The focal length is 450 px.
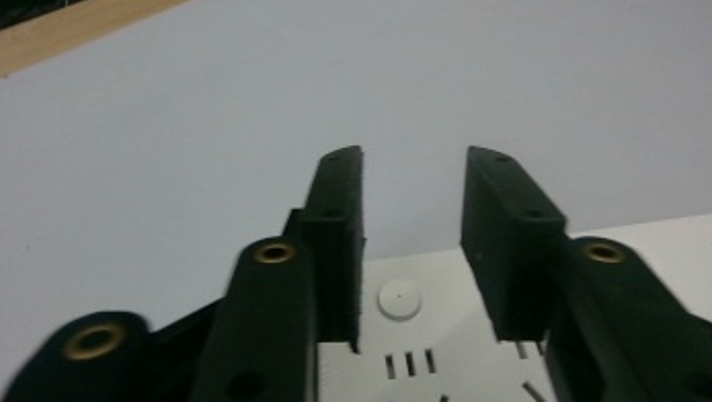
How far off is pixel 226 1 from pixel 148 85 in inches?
4.15

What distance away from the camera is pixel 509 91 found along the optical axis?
264mm

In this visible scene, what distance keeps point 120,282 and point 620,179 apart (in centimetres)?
24.6

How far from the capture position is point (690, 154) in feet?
0.729

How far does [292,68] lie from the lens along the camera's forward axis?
0.294 metres

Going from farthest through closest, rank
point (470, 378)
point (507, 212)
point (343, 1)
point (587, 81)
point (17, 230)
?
point (343, 1) → point (587, 81) → point (17, 230) → point (470, 378) → point (507, 212)

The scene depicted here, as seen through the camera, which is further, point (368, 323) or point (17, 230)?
point (17, 230)

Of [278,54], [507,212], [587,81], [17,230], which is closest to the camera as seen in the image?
[507,212]

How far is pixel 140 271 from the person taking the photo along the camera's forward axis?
0.211 meters

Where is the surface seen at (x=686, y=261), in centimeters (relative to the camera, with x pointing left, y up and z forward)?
(-12.1, -2.2, 15.5)

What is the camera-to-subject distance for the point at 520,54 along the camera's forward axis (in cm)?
28.5

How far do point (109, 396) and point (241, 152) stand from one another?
20.5 cm

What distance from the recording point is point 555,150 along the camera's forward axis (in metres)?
0.232

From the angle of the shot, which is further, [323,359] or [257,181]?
[257,181]

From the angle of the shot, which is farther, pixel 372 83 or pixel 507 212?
pixel 372 83

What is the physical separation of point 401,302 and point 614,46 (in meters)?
0.242

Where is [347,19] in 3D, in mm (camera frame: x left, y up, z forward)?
(6, 132, 325)

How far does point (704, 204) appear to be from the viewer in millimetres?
203

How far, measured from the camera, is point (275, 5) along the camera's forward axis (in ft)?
1.133

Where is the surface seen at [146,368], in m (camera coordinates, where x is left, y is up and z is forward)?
(0.029, -0.024, 0.064)

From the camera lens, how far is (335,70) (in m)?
0.290

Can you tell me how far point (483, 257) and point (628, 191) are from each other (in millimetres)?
161
